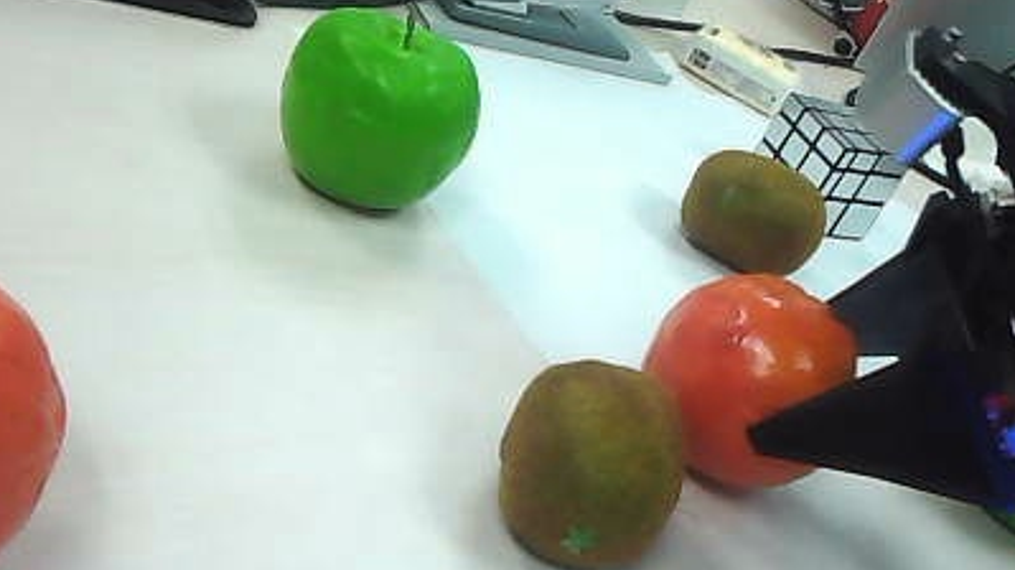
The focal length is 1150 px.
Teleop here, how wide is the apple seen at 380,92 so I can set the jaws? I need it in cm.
The estimated width of the apple seen at 380,92 is 7.5 cm.
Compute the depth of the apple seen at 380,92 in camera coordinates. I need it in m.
Measured from the camera, the apple seen at 380,92 is 0.437 m away.
